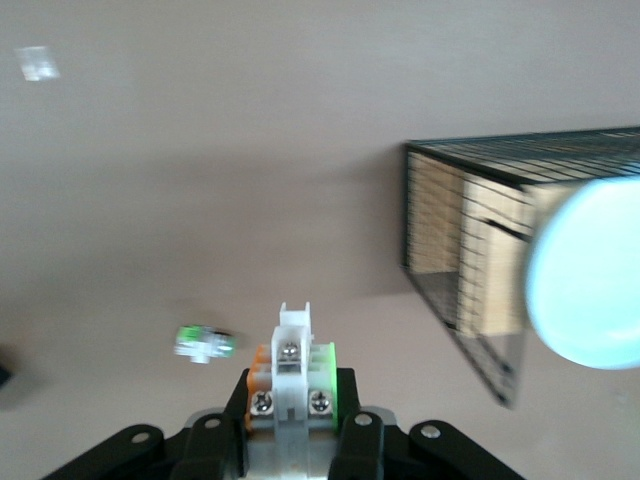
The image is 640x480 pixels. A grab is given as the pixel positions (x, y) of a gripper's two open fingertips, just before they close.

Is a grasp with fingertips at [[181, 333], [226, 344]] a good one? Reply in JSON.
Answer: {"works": false, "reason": "finger_hits_object"}

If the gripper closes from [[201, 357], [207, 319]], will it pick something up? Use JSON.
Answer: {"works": true}

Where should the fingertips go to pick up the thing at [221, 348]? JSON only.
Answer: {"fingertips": [[177, 323], [242, 343]]}

